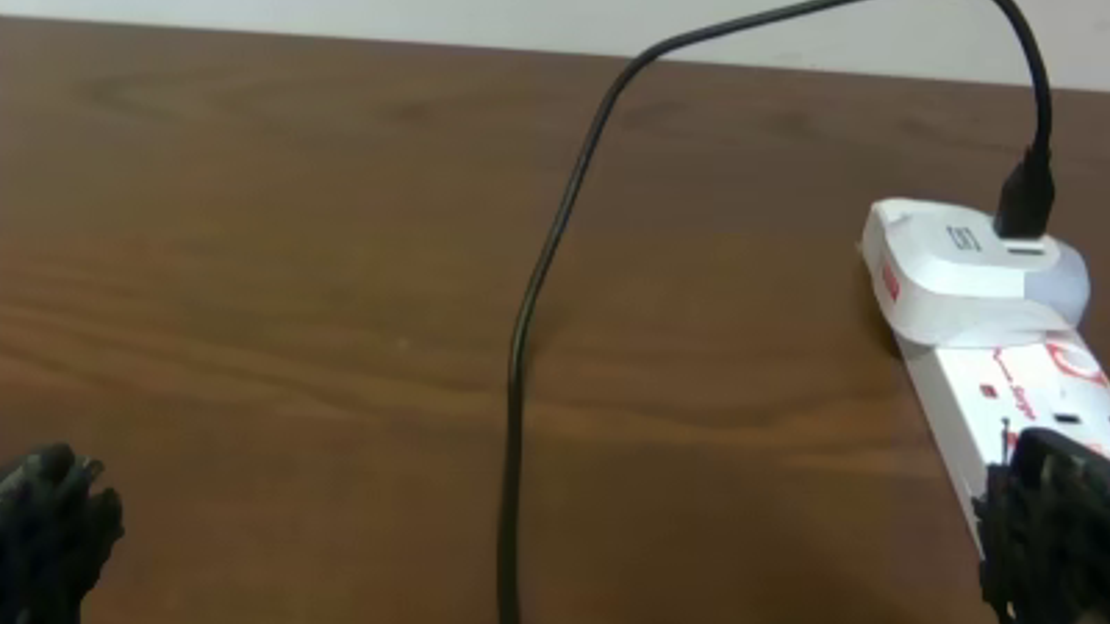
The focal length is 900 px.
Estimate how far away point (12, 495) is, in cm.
7.8
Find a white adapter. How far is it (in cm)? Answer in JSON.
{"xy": [983, 298], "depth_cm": 31.7}
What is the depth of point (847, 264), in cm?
39.7
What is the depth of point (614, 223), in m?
0.424
